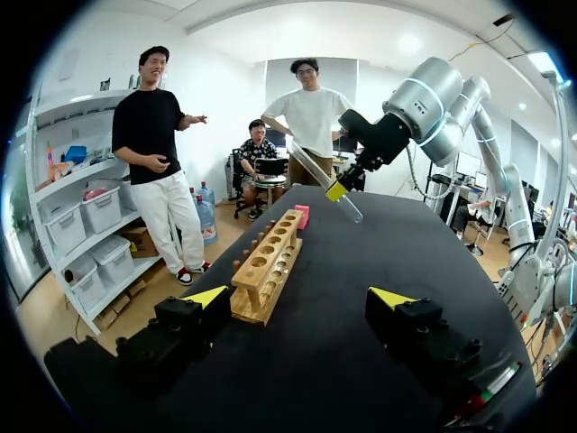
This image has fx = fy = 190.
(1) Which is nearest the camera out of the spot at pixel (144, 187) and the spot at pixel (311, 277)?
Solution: The spot at pixel (311, 277).
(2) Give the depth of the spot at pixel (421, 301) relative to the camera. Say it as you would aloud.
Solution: Seven centimetres.
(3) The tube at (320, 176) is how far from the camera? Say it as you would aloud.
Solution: Thirty-five centimetres.
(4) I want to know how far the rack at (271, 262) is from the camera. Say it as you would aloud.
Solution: Twenty-five centimetres.
